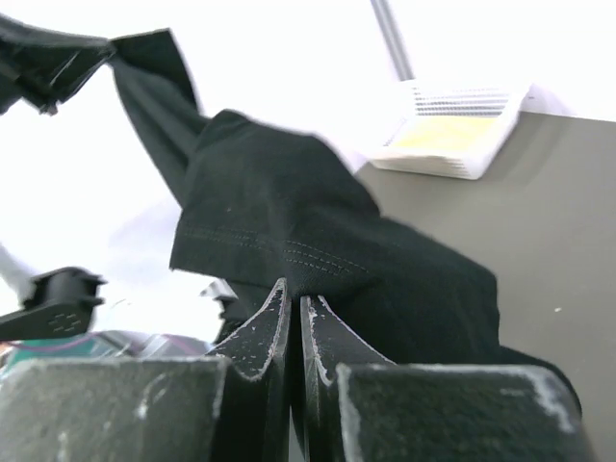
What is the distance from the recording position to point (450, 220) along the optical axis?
73.8 centimetres

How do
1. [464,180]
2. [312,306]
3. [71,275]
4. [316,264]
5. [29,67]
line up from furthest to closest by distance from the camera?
[464,180] > [71,275] > [29,67] > [316,264] > [312,306]

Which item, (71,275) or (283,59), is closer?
(71,275)

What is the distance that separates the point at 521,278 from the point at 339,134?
60.9 cm

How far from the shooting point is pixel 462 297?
162 mm

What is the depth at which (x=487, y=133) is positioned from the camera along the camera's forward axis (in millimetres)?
725

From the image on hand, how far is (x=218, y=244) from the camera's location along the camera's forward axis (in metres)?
0.177

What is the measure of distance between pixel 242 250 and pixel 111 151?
678 mm

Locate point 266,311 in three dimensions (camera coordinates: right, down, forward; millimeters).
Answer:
(-12, 22, 106)

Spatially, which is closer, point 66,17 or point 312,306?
point 312,306

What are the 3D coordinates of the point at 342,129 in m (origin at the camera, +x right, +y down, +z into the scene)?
(0.093, -0.284, 1.023)

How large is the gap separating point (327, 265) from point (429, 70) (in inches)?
38.92

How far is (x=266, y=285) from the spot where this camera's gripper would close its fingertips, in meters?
0.018

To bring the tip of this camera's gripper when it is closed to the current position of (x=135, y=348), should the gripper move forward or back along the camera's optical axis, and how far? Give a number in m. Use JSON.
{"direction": "forward", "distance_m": 0.391}

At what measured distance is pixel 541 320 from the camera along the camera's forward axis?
53.4 cm

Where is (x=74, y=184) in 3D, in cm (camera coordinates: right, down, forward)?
(-44.8, -9.6, 71.7)

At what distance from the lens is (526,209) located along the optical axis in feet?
2.196

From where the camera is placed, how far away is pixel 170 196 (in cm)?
83.4

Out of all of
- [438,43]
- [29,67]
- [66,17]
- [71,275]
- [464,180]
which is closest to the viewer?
[29,67]

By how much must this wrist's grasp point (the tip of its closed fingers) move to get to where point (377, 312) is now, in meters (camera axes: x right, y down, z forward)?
(0.031, 0.010, -0.004)

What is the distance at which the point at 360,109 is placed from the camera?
1028 mm

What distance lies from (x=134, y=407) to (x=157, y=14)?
2.804 ft

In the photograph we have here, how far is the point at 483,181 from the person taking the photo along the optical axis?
0.762 meters

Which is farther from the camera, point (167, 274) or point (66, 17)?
point (167, 274)

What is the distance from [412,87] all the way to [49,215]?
2.878ft

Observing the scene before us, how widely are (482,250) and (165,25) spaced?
2.404 ft

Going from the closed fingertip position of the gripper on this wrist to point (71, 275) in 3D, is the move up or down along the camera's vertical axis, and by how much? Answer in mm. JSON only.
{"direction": "down", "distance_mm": 40}
